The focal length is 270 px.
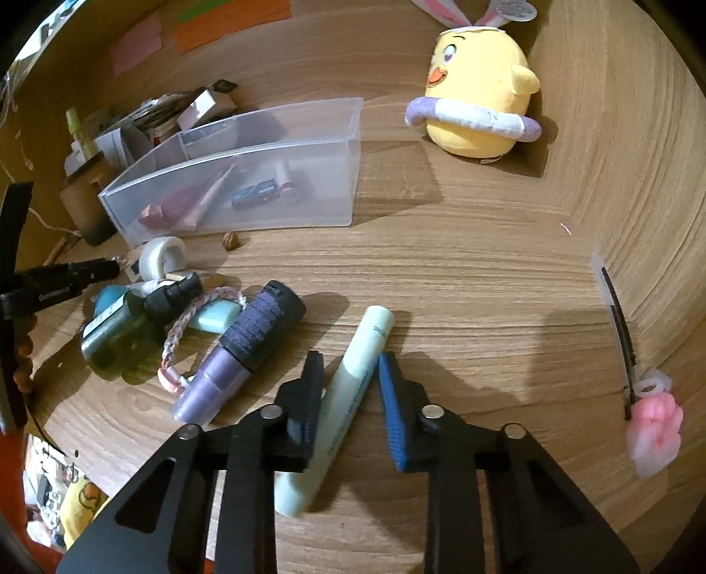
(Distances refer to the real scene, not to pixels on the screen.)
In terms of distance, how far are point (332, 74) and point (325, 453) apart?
448mm

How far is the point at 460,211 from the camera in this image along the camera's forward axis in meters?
0.21

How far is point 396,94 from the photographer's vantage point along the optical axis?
1.077 ft

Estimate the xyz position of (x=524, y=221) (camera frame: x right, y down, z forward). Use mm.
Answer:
(154, -63, 197)

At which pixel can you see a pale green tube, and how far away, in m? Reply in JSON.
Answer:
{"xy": [353, 389], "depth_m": 0.110}

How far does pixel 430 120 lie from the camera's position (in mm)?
241

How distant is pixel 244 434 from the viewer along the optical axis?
6.6 cm

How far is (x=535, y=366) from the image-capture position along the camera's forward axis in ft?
0.39

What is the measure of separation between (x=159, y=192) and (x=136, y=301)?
0.384 feet

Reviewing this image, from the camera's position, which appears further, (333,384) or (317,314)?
(317,314)

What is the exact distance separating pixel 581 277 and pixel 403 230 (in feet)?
0.49

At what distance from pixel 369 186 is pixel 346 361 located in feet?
0.61

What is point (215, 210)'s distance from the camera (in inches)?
7.91

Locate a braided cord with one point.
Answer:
(185,336)

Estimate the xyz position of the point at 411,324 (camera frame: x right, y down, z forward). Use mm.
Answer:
(35, 17, 145)

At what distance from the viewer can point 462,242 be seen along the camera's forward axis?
0.18 metres

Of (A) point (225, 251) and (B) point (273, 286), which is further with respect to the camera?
(A) point (225, 251)

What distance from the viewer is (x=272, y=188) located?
184mm

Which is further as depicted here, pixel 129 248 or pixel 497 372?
pixel 129 248
